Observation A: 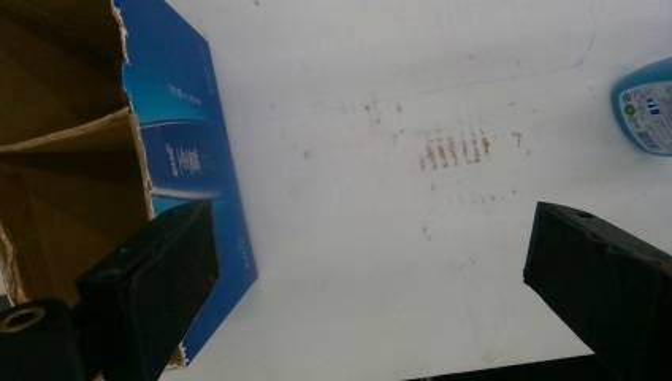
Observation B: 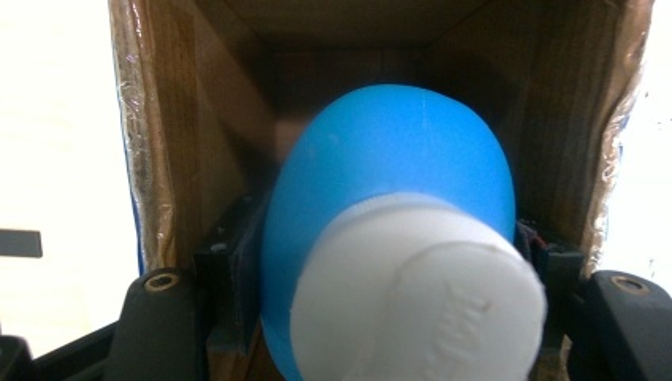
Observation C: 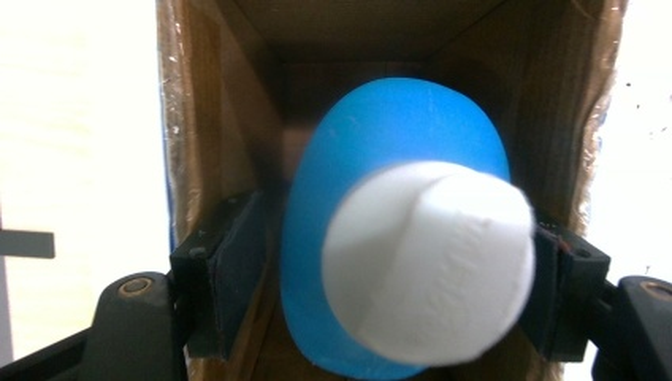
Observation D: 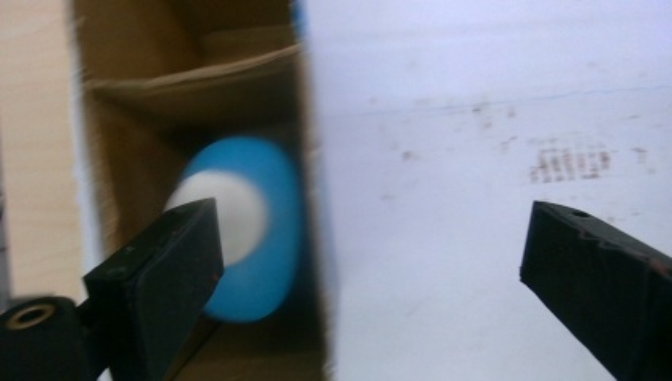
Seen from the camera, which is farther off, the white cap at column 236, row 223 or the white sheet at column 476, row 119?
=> white sheet
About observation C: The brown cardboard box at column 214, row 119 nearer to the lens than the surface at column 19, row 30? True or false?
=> True.
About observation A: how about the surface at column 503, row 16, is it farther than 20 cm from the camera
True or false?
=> True.
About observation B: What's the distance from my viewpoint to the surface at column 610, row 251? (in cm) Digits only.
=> 24.8
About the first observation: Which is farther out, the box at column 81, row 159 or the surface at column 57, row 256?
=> box at column 81, row 159
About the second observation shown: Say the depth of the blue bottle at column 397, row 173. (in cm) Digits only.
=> 7.1
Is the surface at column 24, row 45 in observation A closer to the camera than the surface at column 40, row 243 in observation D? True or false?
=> True.
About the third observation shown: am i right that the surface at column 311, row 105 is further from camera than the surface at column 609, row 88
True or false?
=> True.
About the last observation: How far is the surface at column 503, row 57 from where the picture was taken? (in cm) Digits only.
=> 31.2
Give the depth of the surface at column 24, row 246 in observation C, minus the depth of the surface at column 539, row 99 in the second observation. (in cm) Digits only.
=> 18.0
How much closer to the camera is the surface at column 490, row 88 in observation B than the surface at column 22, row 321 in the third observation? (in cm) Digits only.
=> 18.0
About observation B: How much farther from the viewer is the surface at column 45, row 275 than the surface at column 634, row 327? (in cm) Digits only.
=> 21.2
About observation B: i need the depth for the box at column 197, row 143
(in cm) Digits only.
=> 9.2
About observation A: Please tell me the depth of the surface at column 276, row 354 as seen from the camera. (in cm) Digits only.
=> 37.4
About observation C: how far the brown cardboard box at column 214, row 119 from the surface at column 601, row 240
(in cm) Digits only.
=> 28.4
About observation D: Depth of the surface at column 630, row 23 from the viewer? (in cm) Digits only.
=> 31.1
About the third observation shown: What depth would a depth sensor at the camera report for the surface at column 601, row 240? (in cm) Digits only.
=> 25.3
